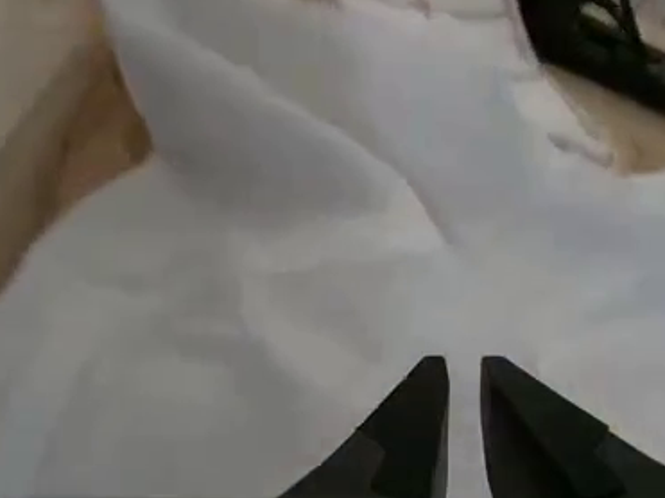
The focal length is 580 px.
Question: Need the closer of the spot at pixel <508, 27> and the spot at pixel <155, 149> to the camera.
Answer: The spot at pixel <155, 149> is the nearer one.

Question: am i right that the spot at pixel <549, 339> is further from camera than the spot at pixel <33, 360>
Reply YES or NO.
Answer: YES

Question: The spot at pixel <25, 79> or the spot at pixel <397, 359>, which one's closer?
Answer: I'd say the spot at pixel <397, 359>.

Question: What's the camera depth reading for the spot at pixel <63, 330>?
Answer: Approximately 19.5 cm.

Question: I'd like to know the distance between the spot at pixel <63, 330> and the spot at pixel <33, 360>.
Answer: 1.3 cm or so.

